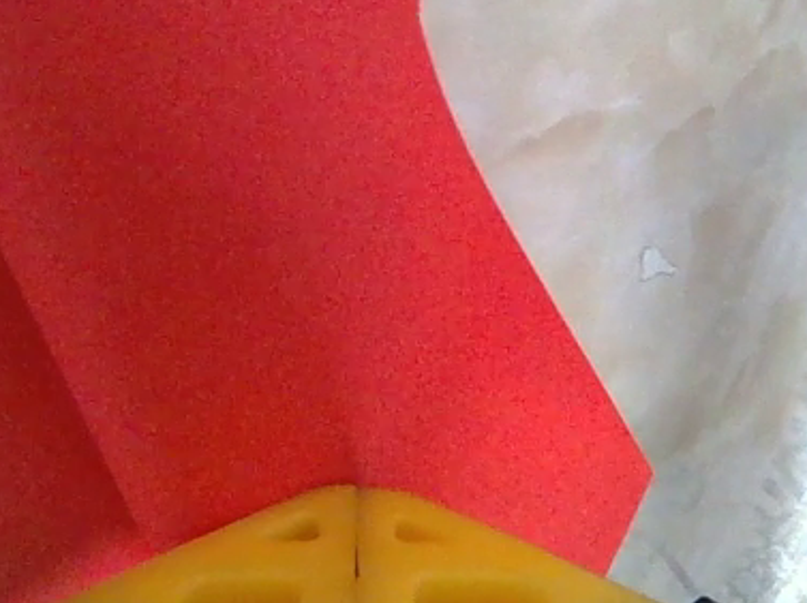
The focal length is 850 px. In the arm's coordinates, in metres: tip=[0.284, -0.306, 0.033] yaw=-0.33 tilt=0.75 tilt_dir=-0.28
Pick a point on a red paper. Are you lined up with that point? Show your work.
Red paper: at (108, 240)
Where the gripper would land, going straight down: (307, 492)
Gap right in the picture: about -0.018 m
Gap up in the picture: about 0.036 m
Picture right, in the arm's axes = (cos(yaw), sin(yaw)) = (cos(-0.33), sin(-0.33)) = (0.946, -0.324)
Picture up, in the arm's axes = (-sin(yaw), cos(yaw)) = (0.324, 0.946)
Move = gap right * picture right + gap up * picture up = -0.018 * (0.946, -0.324) + 0.036 * (0.324, 0.946) = (-0.005, 0.040) m
New position = tip + move = (0.284, -0.306) + (-0.005, 0.040) = (0.279, -0.266) m
Distance to move = sqrt((-0.005)^2 + 0.040^2) = 0.040 m
Lined up (within 0.02 m)? 0.040 >= 0.02, so no
